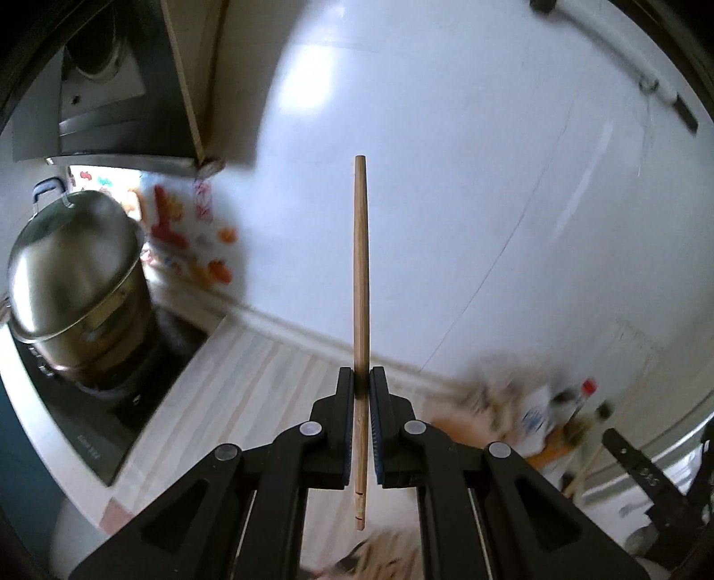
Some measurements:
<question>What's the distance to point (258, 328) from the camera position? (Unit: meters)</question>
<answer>0.550 meters</answer>
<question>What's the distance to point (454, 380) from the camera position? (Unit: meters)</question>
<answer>0.515 meters</answer>
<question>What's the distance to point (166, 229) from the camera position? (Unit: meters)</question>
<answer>0.459 meters</answer>
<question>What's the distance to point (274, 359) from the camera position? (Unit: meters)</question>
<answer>0.518 meters</answer>
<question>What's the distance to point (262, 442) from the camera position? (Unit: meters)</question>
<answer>0.397 meters</answer>
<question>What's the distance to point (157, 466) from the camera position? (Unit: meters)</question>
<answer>0.299 meters</answer>
